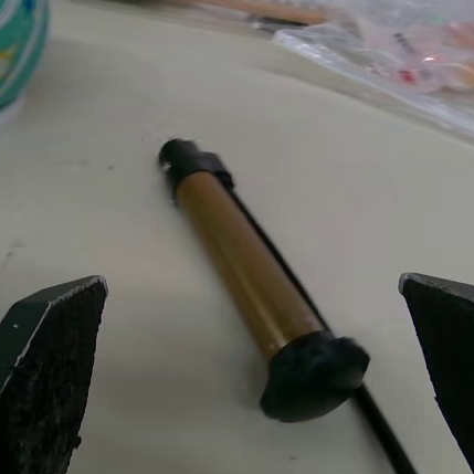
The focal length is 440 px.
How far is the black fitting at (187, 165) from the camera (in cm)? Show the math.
Physical size ≈ 3.8 cm
Opposite edges: (161, 169), (223, 162)
Apparent size = √((223 - 161)² + (169 - 162)²) = 62 px
Distance from the camera = focal length · physical size / apparent size = 440 · 3.8 / 62 = 27.0 cm
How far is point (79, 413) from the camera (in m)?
0.083
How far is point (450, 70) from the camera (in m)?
0.465
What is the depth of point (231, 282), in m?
0.201
